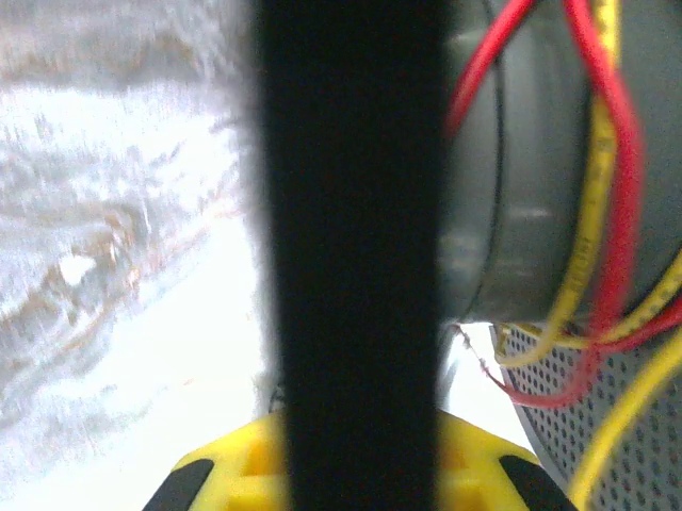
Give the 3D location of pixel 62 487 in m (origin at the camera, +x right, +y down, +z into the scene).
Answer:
(-0.185, 0.151, 0.269)

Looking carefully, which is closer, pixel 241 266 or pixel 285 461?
pixel 285 461

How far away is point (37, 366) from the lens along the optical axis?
0.899ft

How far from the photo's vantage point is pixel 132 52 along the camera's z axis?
0.333 meters

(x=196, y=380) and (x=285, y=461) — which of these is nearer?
(x=285, y=461)

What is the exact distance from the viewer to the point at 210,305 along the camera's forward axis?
0.328 m

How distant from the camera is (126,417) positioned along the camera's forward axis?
0.291m

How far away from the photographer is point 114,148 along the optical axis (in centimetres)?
31.6

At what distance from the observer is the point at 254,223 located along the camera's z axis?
13.91 inches

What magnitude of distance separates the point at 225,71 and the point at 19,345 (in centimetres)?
26.3

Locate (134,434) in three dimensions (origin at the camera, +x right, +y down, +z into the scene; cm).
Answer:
(-14.9, 12.6, 29.1)

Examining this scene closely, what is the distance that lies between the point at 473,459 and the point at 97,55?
1.257ft

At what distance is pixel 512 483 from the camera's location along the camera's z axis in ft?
0.185

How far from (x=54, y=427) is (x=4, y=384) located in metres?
0.041

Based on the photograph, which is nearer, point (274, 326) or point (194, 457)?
point (194, 457)

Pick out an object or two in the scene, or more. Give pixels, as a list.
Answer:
- yellow cable (593, 181)
- red wire (624, 214)

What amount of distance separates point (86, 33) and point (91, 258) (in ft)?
0.579

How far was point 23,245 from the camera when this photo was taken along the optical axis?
282 millimetres
